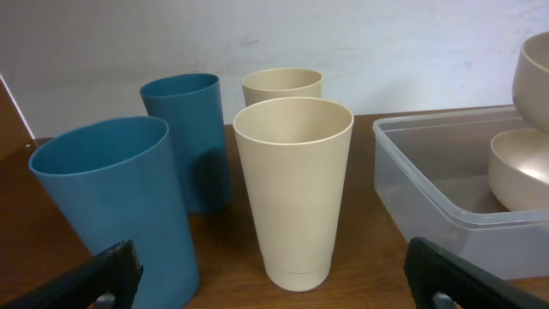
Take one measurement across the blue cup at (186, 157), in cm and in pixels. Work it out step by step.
Real size ≈ 17.8 cm
Edge pixels: (178, 76), (193, 212)
Size in the image = √((193 − 178)² + (212 − 76)²) = 137 px
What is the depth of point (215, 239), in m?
0.334
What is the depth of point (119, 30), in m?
0.529
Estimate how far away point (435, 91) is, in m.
0.608
